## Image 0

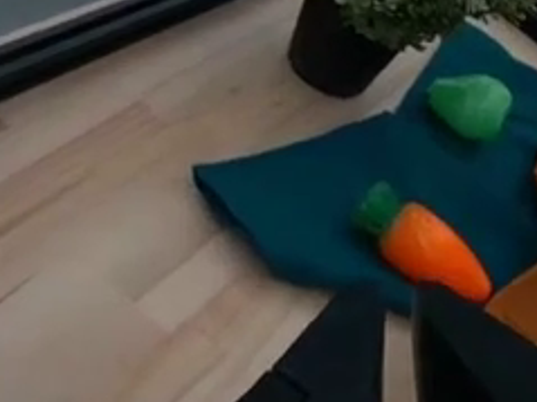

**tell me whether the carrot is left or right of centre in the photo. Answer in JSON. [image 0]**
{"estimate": "right"}

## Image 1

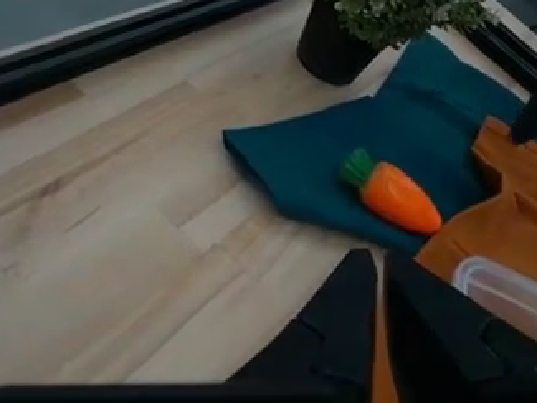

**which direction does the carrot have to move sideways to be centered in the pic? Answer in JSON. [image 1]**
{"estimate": "left"}

